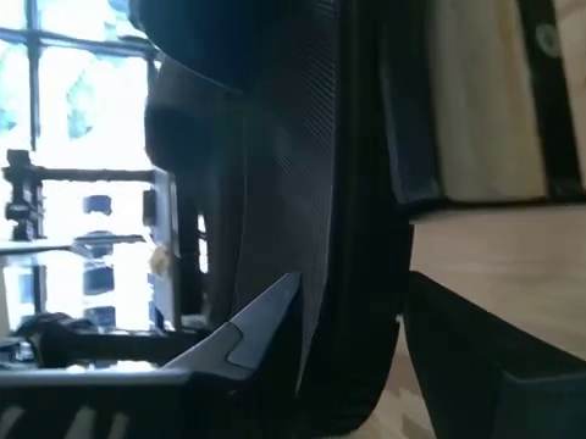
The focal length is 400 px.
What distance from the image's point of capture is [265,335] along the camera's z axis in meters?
0.069

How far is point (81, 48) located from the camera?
308.2 cm

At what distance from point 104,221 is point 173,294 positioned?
8.172ft

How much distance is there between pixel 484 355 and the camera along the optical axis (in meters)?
0.061

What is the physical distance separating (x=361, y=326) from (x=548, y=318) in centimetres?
19.6

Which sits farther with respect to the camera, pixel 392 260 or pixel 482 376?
pixel 392 260

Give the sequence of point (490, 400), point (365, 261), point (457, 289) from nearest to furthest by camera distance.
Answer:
1. point (490, 400)
2. point (365, 261)
3. point (457, 289)

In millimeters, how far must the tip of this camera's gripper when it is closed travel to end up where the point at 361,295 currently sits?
17

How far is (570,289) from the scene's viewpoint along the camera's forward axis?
0.706 ft

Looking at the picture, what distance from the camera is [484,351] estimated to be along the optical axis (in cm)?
6.2

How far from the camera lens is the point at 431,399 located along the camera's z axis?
82 mm

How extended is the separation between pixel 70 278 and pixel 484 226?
3.443 meters

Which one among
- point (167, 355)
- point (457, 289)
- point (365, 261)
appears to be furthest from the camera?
point (167, 355)

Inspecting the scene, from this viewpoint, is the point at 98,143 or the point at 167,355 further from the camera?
the point at 98,143

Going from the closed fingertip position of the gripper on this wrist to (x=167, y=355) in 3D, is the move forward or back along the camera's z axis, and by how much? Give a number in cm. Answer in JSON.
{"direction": "forward", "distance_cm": 42.1}

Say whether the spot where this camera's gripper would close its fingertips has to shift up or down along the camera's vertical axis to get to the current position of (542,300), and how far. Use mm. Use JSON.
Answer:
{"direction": "down", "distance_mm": 31}

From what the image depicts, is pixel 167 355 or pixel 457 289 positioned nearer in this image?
pixel 457 289

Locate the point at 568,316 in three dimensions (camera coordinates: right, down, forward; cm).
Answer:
(15.9, 5.6, 21.7)

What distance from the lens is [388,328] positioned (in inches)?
3.72

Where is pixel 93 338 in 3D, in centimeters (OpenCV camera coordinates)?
(-26.4, 15.8, 53.9)

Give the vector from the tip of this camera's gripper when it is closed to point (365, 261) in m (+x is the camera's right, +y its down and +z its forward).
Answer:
(-0.001, -0.009, -0.019)

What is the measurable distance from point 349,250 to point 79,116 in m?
3.557

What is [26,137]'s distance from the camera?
299.8 centimetres

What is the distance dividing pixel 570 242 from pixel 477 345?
198 mm

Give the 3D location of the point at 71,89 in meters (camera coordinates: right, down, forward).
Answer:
(-1.680, -0.990, 3.096)

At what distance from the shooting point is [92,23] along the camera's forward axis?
3.090 meters
